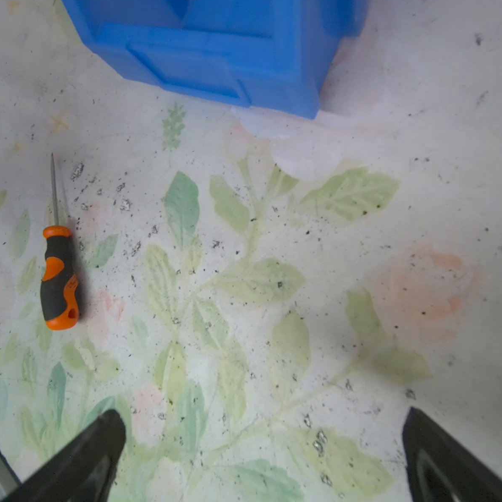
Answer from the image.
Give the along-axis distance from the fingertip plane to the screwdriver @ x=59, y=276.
13.4 cm
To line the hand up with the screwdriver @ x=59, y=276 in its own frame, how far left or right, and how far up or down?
15.7 cm left; 2.5 cm down
